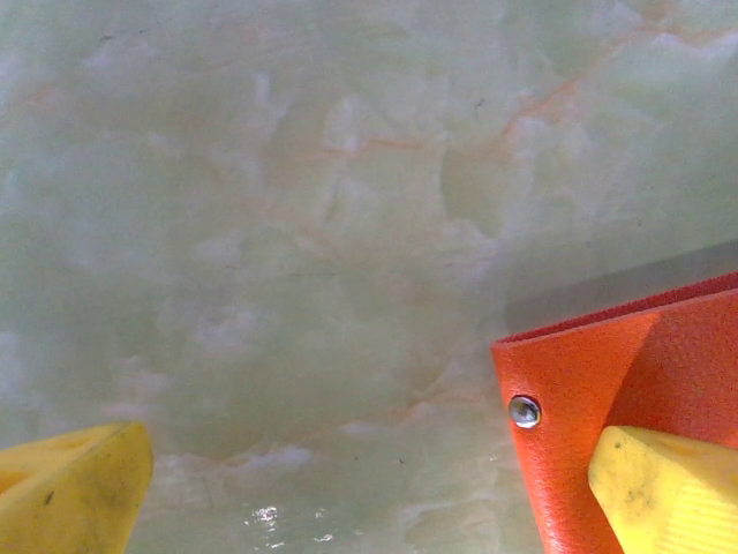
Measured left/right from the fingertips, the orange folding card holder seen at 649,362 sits 5.5 centimeters right.
